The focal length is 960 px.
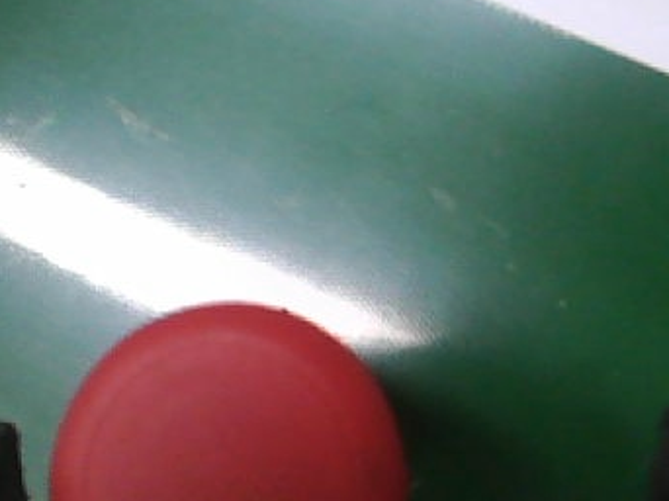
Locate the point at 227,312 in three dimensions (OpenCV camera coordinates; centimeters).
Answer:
(-1.3, 0.7, 11.4)

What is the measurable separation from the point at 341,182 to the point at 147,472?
8.5 cm

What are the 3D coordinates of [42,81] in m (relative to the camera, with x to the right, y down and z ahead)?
(-0.056, -0.033, 0.186)

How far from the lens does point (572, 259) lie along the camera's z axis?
177 millimetres

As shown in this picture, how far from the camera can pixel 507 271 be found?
0.177 m

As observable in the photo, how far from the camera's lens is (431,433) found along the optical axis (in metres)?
0.173

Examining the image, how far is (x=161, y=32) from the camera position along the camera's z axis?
186mm

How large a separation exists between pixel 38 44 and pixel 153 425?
106 millimetres

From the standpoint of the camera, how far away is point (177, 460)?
0.107 metres

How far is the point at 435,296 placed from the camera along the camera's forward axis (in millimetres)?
177

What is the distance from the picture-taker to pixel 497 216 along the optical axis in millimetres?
178

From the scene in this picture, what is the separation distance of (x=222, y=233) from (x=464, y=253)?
0.149ft

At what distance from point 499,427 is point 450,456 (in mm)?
10

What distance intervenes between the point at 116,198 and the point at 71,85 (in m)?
0.024

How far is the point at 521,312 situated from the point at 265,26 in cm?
7.3

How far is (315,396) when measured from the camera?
0.109 m

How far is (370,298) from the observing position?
0.177 metres

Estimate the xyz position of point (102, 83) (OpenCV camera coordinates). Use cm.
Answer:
(-4.5, -3.2, 18.5)
